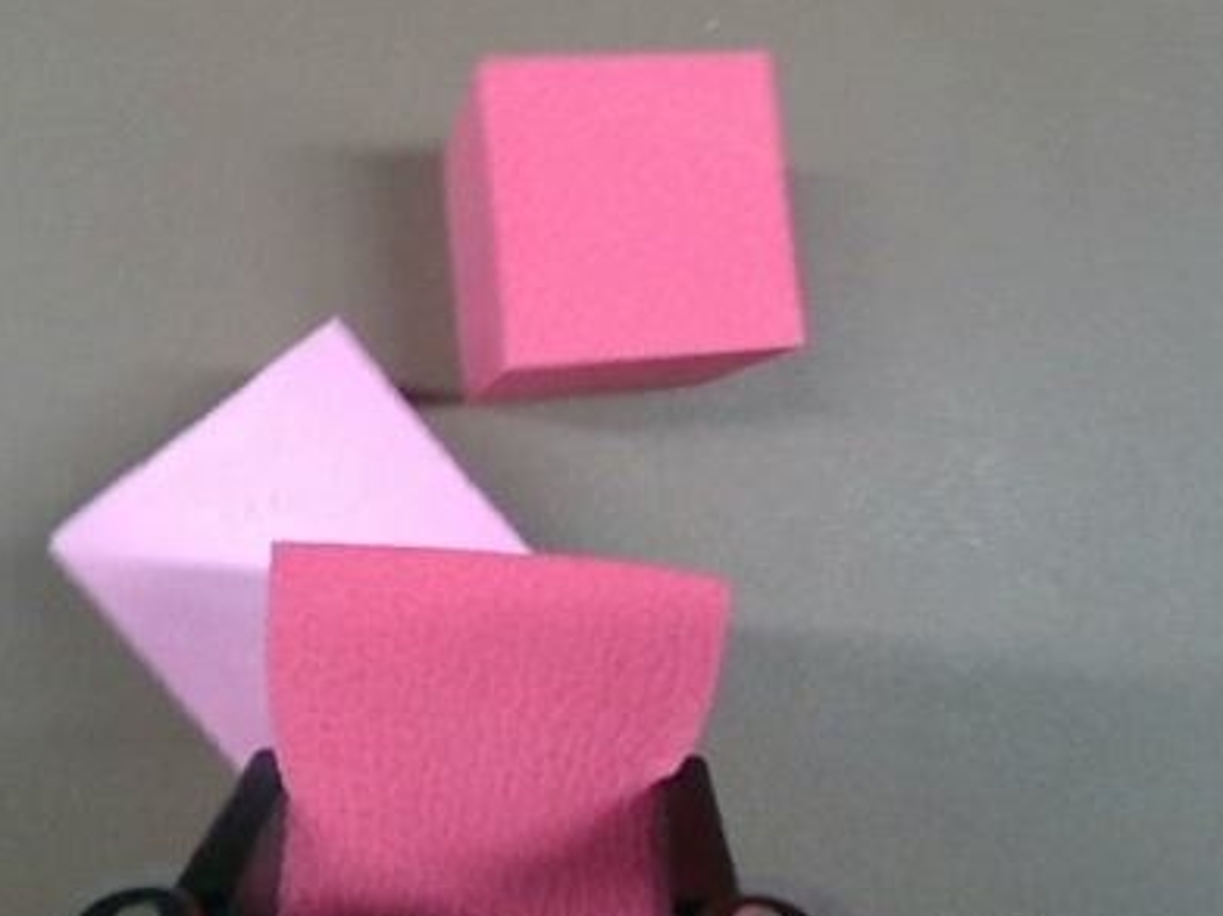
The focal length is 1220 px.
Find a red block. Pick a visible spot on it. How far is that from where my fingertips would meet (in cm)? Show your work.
Where the fingertips would meet: at (477, 860), depth ≈ 16.4 cm
Red block: at (483, 780), depth ≈ 14.6 cm
Ahead = object depth - fingertip depth = 14.6 - 16.4 = -1.8 cm
Right of the fingertips ≈ 0.2 cm
Down from the fingertips ≈ -1.7 cm
Straight-line distance = √(ahead² + right² + down²) = √((-1.8)² + 0.2² + (-1.7)²) = 2.5 cm
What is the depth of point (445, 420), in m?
0.28
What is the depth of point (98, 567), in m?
0.21
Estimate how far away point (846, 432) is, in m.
0.30
